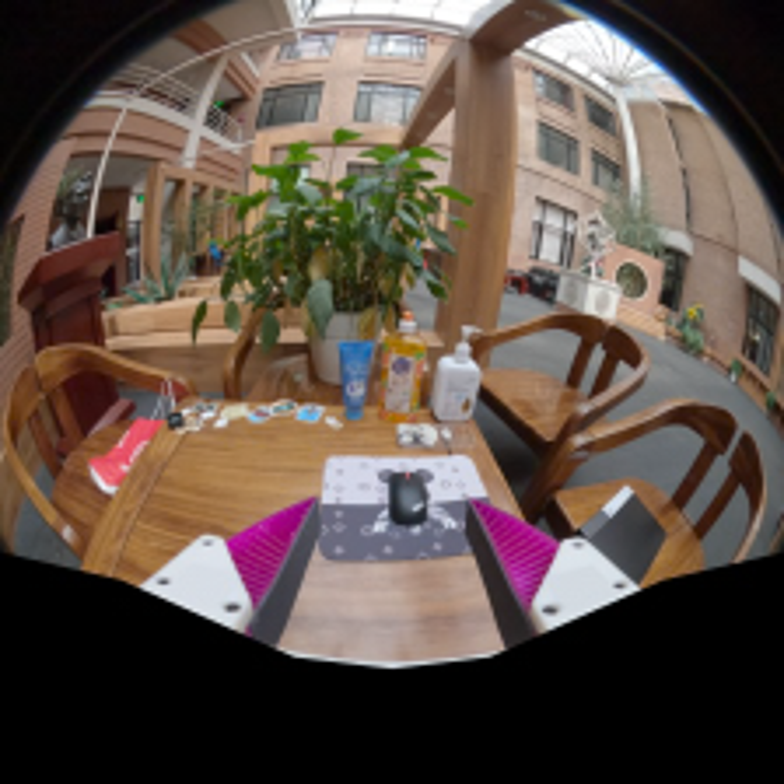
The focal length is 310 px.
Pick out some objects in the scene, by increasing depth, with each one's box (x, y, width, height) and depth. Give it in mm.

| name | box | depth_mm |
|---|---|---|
| gray mouse pad | [318, 455, 168, 105] | 392 |
| black computer mouse | [388, 472, 39, 53] | 398 |
| orange liquid bottle | [378, 312, 49, 112] | 554 |
| blue tube | [340, 340, 34, 80] | 570 |
| white pump bottle | [430, 326, 53, 94] | 591 |
| wooden chair | [472, 315, 179, 143] | 1053 |
| wooden chair | [224, 308, 116, 98] | 1155 |

